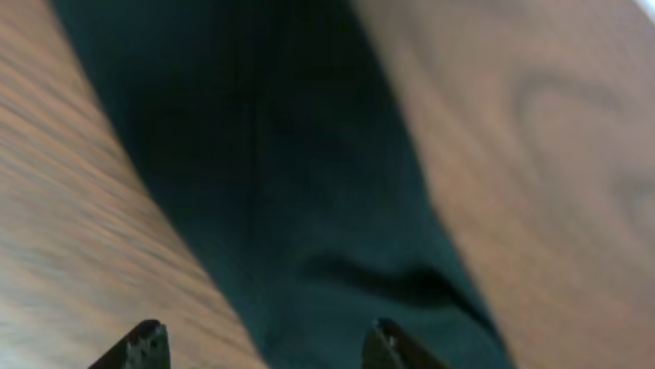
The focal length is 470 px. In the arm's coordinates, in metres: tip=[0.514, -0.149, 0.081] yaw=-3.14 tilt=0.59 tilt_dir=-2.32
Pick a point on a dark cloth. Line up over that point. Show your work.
Dark cloth: pixel (233, 73)
Spot straight below the gripper: (168, 260)
Offset right in the image ≈ 0.025 m
Offset up in the image ≈ 0.070 m
Image right, in the arm's axes = (cos(yaw), sin(yaw)) = (cos(-3.14), sin(-3.14)) = (-1.000, -0.002)
Image up, in the arm's axes = (-sin(yaw), cos(yaw)) = (0.002, -1.000)
Move = offset right × image right + offset up × image up = 0.025 × (-1.000, -0.002) + 0.070 × (0.002, -1.000) = (-0.025, -0.070) m
New position = tip + move = (0.514, -0.149) + (-0.025, -0.070) = (0.489, -0.219) m
Length of the move = √((-0.025)² + (-0.070)²) = 0.074 m
Lined up before the move (within 0.02 m)? 0.074 ≥ 0.02, so no
